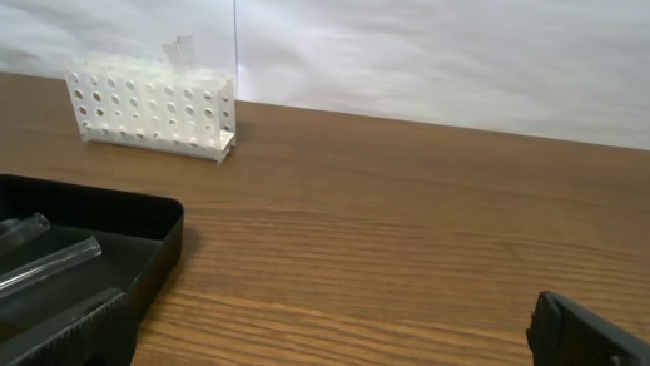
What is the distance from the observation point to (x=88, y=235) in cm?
36.4

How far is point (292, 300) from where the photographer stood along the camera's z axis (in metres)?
0.326

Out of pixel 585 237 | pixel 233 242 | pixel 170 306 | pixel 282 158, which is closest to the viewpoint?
pixel 170 306

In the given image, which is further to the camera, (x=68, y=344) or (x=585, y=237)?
(x=585, y=237)

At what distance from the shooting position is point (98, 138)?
50.5 cm

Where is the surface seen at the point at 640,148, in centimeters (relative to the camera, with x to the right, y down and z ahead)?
(49.0, -5.3, 62.5)

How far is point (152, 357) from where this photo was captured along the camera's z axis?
27.4 centimetres

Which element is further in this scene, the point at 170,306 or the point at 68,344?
the point at 170,306

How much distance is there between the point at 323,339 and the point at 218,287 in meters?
0.096

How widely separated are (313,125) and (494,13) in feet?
0.939

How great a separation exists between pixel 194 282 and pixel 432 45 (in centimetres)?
44.7

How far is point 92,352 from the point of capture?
0.275 ft

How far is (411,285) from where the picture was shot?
0.350 meters

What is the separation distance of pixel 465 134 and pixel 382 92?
14.0 cm

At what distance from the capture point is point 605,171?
21.83 inches

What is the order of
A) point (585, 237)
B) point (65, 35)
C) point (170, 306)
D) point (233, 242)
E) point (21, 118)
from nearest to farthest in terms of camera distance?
point (170, 306) < point (233, 242) < point (585, 237) < point (21, 118) < point (65, 35)

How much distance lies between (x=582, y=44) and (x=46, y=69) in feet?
2.633

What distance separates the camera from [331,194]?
45.4 cm

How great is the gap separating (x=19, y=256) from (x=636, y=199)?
0.659 meters

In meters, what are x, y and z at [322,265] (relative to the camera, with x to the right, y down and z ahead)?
(-0.002, 0.073, 0.361)

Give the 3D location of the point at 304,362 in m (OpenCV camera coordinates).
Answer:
(-0.014, 0.124, 0.280)

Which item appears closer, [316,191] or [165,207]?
[165,207]

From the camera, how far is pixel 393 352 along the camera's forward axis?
293 millimetres
